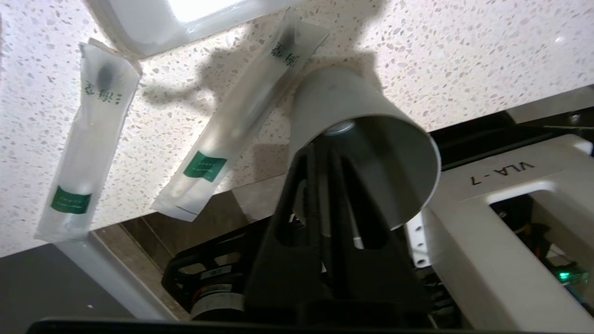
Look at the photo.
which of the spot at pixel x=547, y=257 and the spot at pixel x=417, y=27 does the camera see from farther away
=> Between the spot at pixel x=547, y=257 and the spot at pixel x=417, y=27, the more distant from the lens is the spot at pixel x=547, y=257.
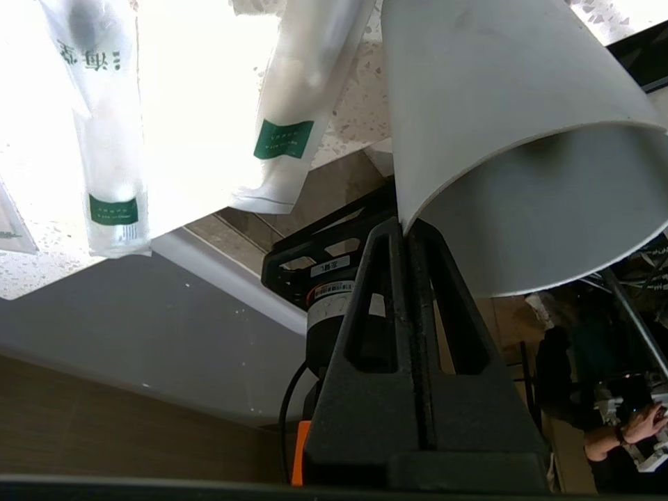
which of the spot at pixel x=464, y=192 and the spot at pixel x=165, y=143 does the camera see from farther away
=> Between the spot at pixel x=464, y=192 and the spot at pixel x=165, y=143, the more distant from the lens is the spot at pixel x=165, y=143.
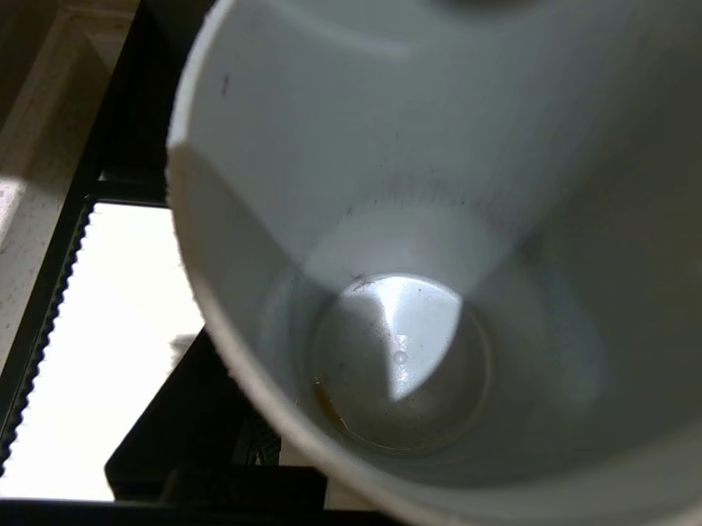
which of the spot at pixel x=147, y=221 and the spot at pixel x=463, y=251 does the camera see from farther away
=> Between the spot at pixel x=147, y=221 and the spot at pixel x=463, y=251, the more distant from the lens is the spot at pixel x=147, y=221.
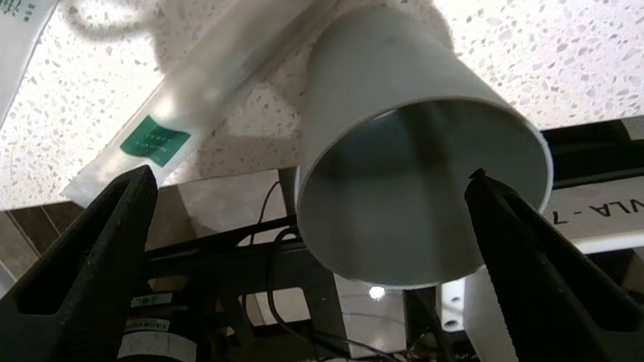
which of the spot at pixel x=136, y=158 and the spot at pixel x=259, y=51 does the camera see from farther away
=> Between the spot at pixel x=136, y=158 and the spot at pixel x=259, y=51, the more distant from the lens is the spot at pixel x=136, y=158.
